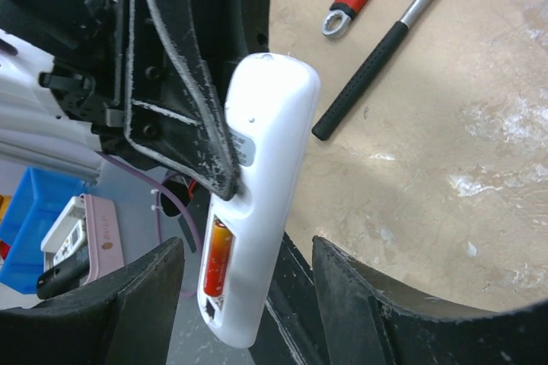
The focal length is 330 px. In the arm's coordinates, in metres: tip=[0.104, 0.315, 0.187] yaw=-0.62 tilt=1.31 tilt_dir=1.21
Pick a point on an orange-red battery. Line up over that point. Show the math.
Orange-red battery: pixel (221, 242)
Going straight down, the gripper lands at: (246, 245)
Gap right in the picture ≈ -0.011 m
Gap up in the picture ≈ 0.002 m
Picture right, in the arm's axes = (cos(yaw), sin(yaw)) = (cos(-0.62), sin(-0.62)) = (0.814, -0.581)
Picture up, in the arm's axes = (-sin(yaw), cos(yaw)) = (0.581, 0.814)
Move = gap right * picture right + gap up * picture up = -0.011 * (0.814, -0.581) + 0.002 * (0.581, 0.814) = (-0.008, 0.008) m
Target = tip + move = (0.104, 0.315) + (-0.008, 0.008) = (0.096, 0.323) m
Length of the move = sqrt((-0.008)^2 + 0.008^2) = 0.011 m
Already lined up (within 0.02 m)? 0.011 < 0.02, so yes
